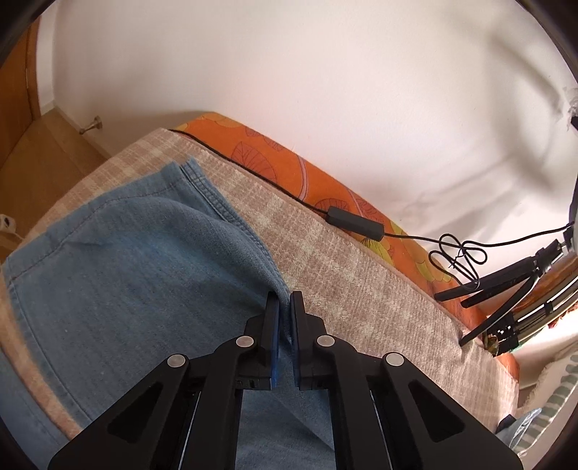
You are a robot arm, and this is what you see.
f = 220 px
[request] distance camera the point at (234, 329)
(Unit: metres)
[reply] 0.120 metres.
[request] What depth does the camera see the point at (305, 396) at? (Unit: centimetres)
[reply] It's 11.1 centimetres away.
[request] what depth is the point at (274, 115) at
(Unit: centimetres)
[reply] About 31.3 centimetres.
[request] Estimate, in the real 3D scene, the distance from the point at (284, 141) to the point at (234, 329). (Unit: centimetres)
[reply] Around 29.9 centimetres, point to point.
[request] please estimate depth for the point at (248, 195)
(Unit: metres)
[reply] It's about 0.199 metres away.
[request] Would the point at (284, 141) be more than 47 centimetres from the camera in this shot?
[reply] no
